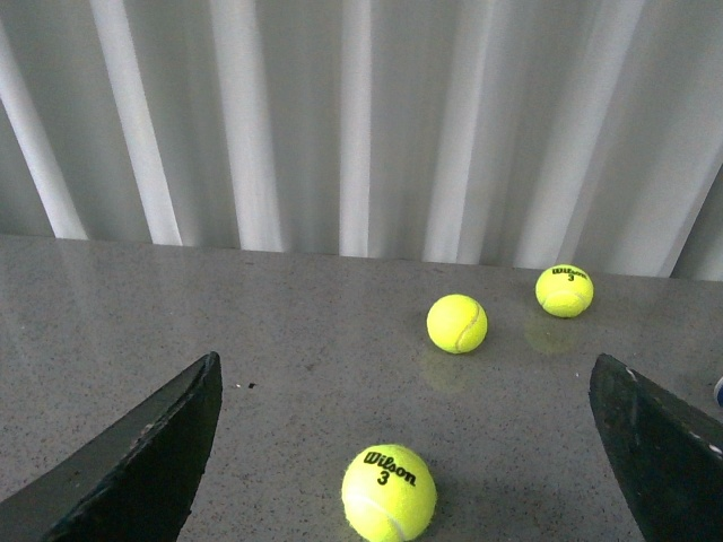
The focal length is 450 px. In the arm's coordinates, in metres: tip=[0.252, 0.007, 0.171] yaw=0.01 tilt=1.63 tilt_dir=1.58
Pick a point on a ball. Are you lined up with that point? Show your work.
Ball: at (388, 494)
Where the gripper would land if lowered straight down: below the image
Offset right in the image ≈ 0.016 m
Offset up in the image ≈ 0.125 m
Image right, in the arm's axes = (cos(yaw), sin(yaw)) = (cos(0.01), sin(0.01)) = (1.000, 0.010)
Image up, in the arm's axes = (-sin(yaw), cos(yaw)) = (-0.010, 1.000)
Move = offset right · image right + offset up · image up = 0.016 · (1.000, 0.010) + 0.125 · (-0.010, 1.000) = (0.015, 0.125) m
New position = tip + move = (0.252, 0.007) + (0.015, 0.125) = (0.267, 0.132) m
Distance to move = √(0.015² + 0.125²) = 0.126 m
Lined up (within 0.02 m)? 0.126 ≥ 0.02, so no
